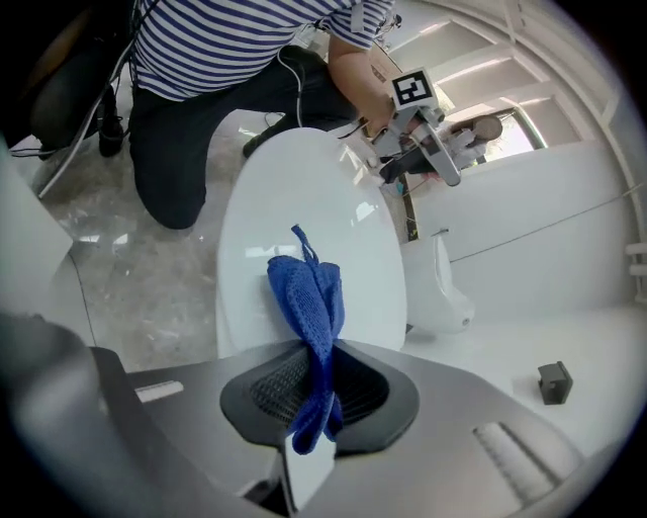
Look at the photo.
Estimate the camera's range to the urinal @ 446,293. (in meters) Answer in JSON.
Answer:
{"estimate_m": 0.75}
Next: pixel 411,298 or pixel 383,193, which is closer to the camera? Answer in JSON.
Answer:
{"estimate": "pixel 411,298"}
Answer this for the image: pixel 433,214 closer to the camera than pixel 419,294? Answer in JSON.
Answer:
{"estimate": false}
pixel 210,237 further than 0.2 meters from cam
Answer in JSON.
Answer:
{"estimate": true}
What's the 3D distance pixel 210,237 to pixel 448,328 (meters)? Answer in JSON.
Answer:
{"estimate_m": 1.26}
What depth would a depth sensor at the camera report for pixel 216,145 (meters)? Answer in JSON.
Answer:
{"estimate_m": 0.47}
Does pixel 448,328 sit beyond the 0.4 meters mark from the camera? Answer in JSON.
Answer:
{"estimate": true}
